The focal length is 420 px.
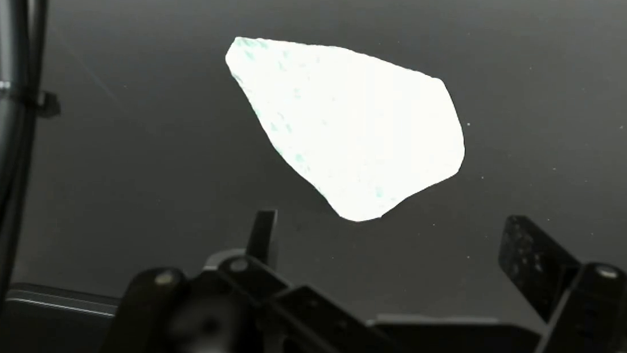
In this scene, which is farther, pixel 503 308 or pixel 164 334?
pixel 503 308

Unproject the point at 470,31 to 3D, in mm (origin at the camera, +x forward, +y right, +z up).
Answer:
(395, 148, 137)

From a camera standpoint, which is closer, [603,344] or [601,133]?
[603,344]

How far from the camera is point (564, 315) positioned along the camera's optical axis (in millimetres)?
90

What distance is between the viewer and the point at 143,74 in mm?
436

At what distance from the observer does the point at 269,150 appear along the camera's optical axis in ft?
1.48

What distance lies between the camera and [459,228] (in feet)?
1.51

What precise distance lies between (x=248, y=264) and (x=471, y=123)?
14.29 inches

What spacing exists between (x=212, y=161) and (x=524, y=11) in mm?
342

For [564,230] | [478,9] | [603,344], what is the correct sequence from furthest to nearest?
[564,230], [478,9], [603,344]

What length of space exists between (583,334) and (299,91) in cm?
37.0

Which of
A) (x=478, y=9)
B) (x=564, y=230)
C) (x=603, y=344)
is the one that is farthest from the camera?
(x=564, y=230)

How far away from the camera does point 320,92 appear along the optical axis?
0.43m

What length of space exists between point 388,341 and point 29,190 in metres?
0.55

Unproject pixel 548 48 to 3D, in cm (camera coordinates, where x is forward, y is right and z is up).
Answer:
(39.4, 22.1, 12.0)

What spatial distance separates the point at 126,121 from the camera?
455mm

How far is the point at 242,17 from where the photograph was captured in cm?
40.9

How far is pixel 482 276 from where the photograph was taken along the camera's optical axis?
47.7 cm

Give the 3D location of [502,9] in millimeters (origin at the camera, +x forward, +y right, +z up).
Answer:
(388, 174, 154)

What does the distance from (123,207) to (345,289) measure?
0.28 meters

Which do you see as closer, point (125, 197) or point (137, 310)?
point (137, 310)

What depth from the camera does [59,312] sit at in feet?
1.75

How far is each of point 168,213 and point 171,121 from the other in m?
0.11
